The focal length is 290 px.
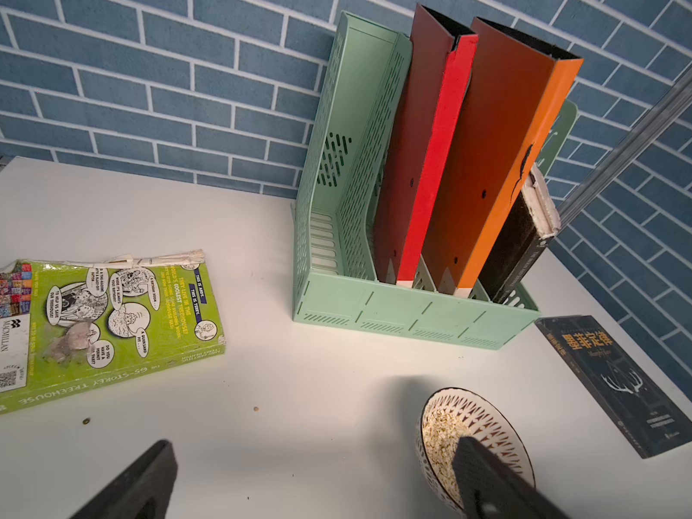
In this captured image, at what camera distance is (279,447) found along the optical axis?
266mm

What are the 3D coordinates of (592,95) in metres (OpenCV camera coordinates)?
(0.446, -0.280, 0.607)

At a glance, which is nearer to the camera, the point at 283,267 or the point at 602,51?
the point at 283,267

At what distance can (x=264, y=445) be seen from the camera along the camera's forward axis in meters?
0.262

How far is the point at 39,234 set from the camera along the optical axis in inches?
13.03

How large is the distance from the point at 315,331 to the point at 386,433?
13.6cm

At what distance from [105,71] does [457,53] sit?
1.543 feet

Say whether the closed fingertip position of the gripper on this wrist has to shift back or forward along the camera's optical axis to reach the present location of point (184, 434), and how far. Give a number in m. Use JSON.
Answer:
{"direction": "forward", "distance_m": 0.152}

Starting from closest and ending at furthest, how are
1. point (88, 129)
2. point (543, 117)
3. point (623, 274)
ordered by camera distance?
point (543, 117) → point (88, 129) → point (623, 274)

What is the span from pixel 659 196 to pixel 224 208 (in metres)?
0.842

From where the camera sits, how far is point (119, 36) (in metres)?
0.376

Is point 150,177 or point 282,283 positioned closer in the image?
point 282,283

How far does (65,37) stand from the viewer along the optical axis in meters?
0.363

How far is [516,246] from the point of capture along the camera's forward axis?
349 mm

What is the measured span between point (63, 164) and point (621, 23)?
908 mm

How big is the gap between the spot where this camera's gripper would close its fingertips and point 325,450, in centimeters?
22.5

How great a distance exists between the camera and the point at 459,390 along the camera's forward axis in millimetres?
317

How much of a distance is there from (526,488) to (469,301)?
1.079 ft

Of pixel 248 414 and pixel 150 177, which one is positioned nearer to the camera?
pixel 248 414

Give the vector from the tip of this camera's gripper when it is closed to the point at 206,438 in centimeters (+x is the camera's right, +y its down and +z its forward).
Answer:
(-12.0, 9.9, 15.7)

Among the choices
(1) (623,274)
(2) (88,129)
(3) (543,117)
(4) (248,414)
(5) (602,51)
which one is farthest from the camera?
(1) (623,274)

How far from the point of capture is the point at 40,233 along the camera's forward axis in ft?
1.092

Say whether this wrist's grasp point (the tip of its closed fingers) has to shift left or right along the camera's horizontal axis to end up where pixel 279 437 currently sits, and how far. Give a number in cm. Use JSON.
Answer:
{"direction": "left", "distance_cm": 5.6}

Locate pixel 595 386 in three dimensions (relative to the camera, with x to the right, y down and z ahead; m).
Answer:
(0.371, 0.179, 0.469)

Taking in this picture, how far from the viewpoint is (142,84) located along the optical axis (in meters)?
0.415

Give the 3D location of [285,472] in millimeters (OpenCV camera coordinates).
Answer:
(-57, 185, 254)

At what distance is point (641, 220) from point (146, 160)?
971 millimetres
